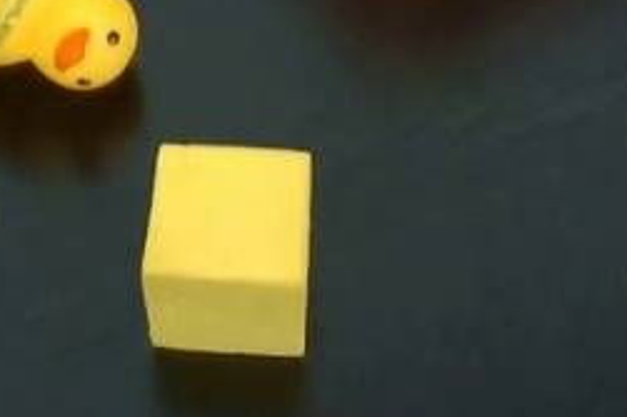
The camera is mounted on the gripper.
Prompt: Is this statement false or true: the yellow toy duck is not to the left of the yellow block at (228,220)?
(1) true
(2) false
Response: (2)

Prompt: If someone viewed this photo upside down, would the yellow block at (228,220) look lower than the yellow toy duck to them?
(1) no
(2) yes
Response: (1)

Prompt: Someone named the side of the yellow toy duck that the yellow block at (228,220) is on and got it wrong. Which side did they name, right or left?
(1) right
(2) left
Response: (2)

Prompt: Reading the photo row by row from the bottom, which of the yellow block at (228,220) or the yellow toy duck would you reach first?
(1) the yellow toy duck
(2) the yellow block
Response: (2)

